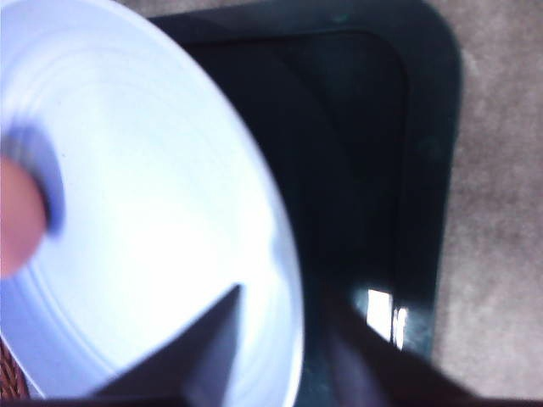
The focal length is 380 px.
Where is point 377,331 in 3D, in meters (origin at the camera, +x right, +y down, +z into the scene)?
(0.023, 0.030, 0.090)

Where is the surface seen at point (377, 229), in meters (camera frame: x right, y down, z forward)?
(0.030, 0.008, 0.117)

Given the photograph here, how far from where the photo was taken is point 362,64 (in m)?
0.106

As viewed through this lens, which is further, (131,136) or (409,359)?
(131,136)

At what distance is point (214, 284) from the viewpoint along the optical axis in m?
0.147

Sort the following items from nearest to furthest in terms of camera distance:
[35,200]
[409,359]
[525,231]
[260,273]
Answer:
[409,359], [525,231], [260,273], [35,200]

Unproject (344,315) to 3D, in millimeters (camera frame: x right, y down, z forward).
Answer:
(17, 29, 98)

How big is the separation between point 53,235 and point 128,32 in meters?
0.123

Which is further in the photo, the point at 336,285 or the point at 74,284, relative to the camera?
the point at 74,284

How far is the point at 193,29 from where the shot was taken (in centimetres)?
12.5

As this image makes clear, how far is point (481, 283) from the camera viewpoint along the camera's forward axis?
11.3cm

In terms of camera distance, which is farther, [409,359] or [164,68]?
[164,68]

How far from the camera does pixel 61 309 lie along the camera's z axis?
20.9 cm

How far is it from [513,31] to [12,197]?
0.197 m

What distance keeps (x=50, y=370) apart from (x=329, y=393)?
0.155m

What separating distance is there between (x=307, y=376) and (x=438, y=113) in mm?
106

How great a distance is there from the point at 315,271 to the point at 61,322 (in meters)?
0.158

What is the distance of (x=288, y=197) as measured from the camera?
0.129m

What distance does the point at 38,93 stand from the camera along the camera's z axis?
15.6cm

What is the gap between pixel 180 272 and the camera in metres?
0.156

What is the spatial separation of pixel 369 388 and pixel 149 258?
11.7cm

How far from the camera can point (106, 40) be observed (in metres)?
0.124

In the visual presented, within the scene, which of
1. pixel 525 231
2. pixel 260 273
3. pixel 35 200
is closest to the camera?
pixel 525 231
